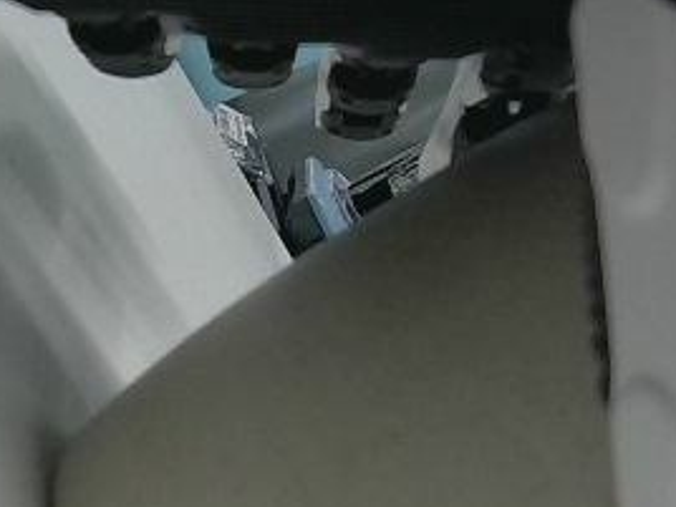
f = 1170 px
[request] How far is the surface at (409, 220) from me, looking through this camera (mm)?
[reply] About 144 mm.
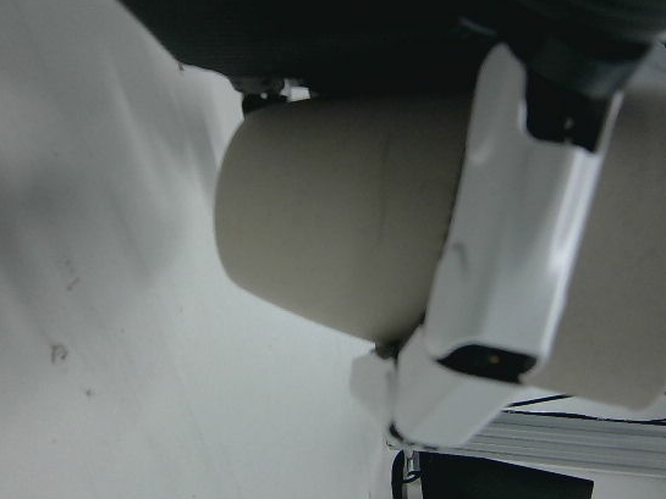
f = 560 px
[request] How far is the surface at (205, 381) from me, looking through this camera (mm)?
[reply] About 276 mm.
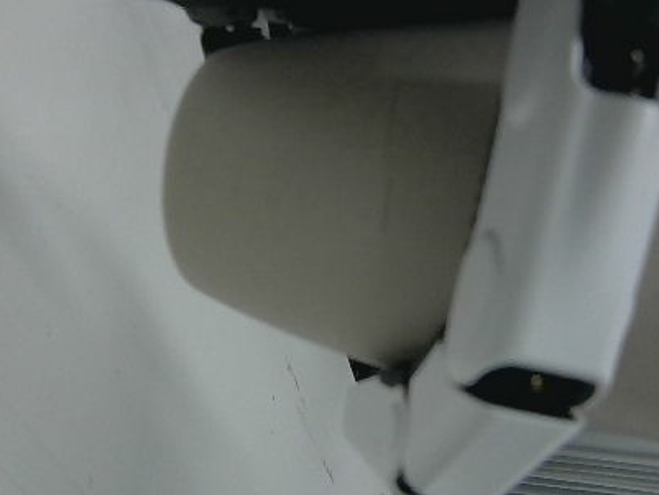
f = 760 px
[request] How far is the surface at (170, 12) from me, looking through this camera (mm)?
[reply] About 524 mm.
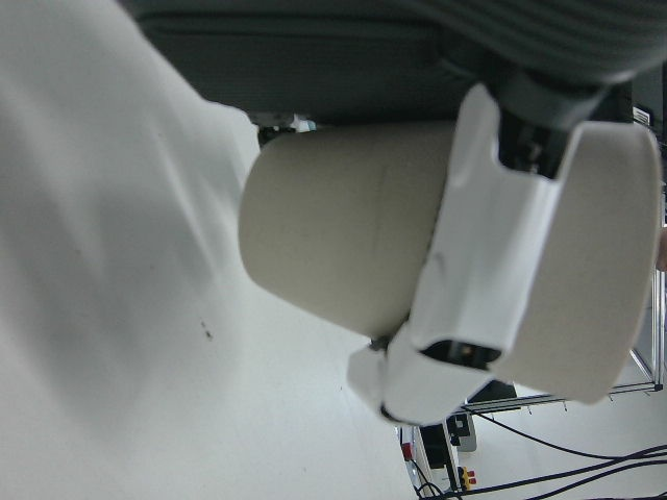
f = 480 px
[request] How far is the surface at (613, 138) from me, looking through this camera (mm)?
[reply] About 96 mm.
